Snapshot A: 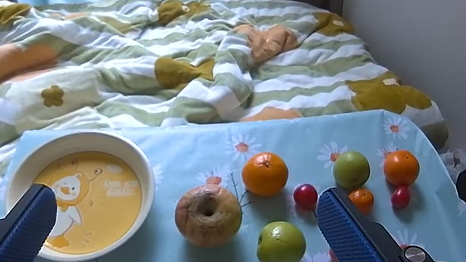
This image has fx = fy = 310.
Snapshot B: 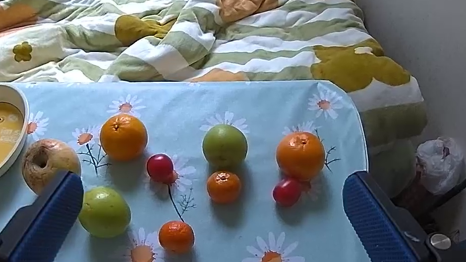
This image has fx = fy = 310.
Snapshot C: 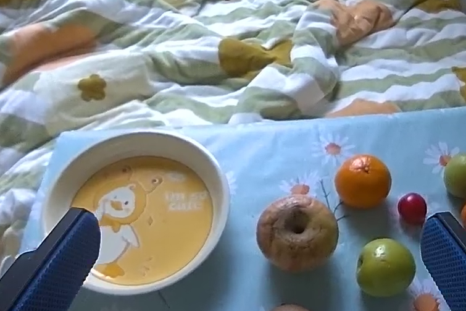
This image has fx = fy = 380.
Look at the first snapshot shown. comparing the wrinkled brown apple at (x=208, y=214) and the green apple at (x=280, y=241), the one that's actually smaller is the green apple.
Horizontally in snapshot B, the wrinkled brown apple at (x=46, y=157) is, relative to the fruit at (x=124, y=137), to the left.
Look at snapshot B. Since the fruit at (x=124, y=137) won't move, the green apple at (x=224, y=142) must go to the left in the image to meet it.
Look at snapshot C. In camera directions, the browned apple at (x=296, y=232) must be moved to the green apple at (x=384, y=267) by 72 mm right, 26 mm down and 27 mm back.
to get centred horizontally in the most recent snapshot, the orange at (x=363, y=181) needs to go left.
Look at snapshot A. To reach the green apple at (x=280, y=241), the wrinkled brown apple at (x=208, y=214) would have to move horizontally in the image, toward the right.
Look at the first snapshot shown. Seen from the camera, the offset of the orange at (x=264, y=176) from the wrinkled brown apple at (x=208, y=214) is 69 mm right, 28 mm up and 47 mm forward.
